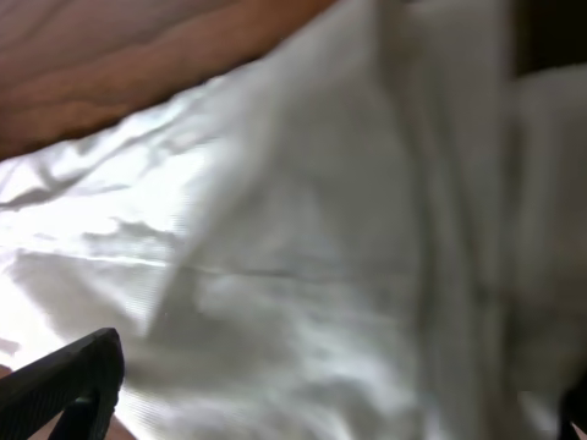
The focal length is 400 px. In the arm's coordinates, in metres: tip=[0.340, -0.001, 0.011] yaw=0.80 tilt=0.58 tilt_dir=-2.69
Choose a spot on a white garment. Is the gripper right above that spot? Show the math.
White garment: at (352, 262)
Going straight down, the gripper lands at: (317, 363)
Error right in the image ≈ 0.010 m
Error up in the image ≈ 0.030 m
Image right, in the arm's axes = (cos(yaw), sin(yaw)) = (cos(0.80), sin(0.80)) = (0.697, 0.717)
Image up, in the arm's axes = (-sin(yaw), cos(yaw)) = (-0.717, 0.697)
Move = error right × image right + error up × image up = 0.010 × (0.697, 0.717) + 0.030 × (-0.717, 0.697) = (-0.015, 0.028) m
Target = tip + move = (0.340, -0.001) + (-0.015, 0.028) = (0.325, 0.027) m
Distance to move = √((-0.015)² + 0.028²) = 0.032 m
Lined up (within 0.02 m)? 0.032 ≥ 0.02, so no
